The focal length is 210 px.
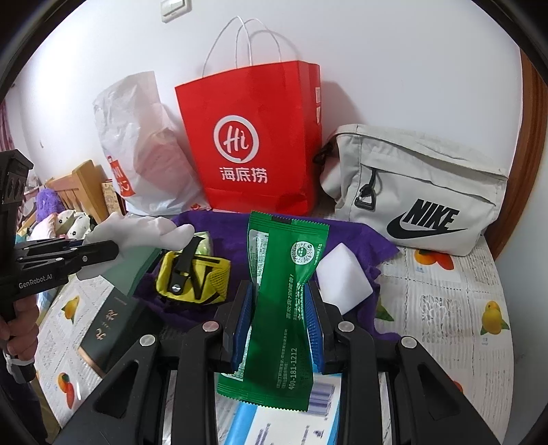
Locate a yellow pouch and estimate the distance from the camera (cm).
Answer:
(191,274), 27.4 cm

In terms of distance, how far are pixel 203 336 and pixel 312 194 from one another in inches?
12.82

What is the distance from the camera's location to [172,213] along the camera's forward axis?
16.69 inches

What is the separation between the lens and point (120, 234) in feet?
0.52

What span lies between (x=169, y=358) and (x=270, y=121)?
0.988ft

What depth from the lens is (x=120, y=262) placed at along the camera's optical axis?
17.7cm

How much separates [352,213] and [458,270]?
0.22 metres

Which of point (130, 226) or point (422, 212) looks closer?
point (130, 226)

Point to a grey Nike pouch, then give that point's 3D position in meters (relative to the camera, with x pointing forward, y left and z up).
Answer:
(418, 191), at (0.251, -0.201, 0.060)

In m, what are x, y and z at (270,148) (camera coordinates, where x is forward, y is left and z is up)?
(0.306, 0.012, 0.129)

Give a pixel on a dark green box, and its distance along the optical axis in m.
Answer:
(113, 326), 0.180 m

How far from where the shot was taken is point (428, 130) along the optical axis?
299mm

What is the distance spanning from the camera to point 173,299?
253 mm

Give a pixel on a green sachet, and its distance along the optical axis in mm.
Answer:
(284, 291), 120 mm

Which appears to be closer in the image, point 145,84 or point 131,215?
point 145,84

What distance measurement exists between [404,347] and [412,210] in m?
0.26

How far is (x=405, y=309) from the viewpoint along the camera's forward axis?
0.24 meters

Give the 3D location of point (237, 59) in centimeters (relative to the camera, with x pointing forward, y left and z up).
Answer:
(31.6, 8.3, 35.3)

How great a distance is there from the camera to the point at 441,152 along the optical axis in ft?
0.76

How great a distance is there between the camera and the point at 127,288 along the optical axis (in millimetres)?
175

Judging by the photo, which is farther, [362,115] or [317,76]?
[362,115]

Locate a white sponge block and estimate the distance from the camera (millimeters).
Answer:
[342,281], 218 millimeters
